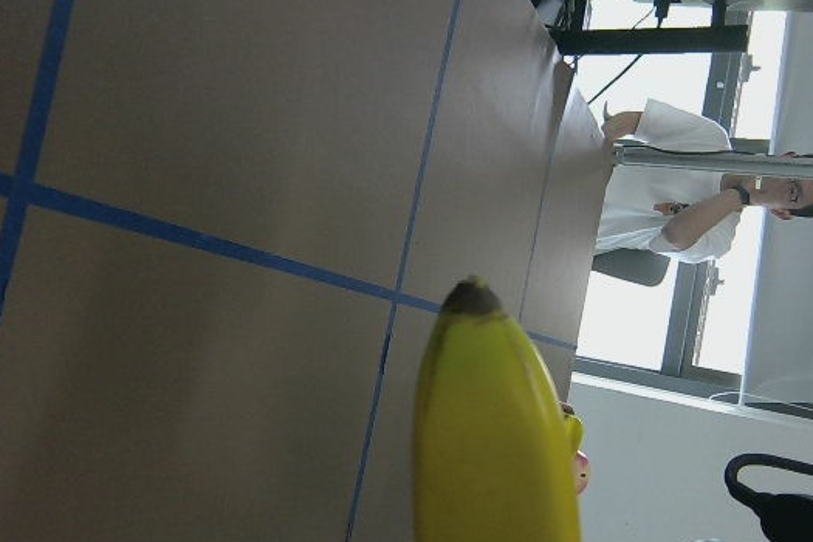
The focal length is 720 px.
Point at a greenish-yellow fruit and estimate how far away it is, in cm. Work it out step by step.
Pixel: (496, 500)
Edges: (415, 469), (569, 460)
Span in pixels = √((569 − 415)² + (469 − 460)²) = 154 px
Actual span ≈ 3.0 cm
Distance from the camera = focal length × actual span ÷ span in pixels = 720 × 3.0 ÷ 154 = 14.0 cm
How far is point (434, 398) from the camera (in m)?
0.141
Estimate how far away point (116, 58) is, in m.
0.365
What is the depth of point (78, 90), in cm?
34.8
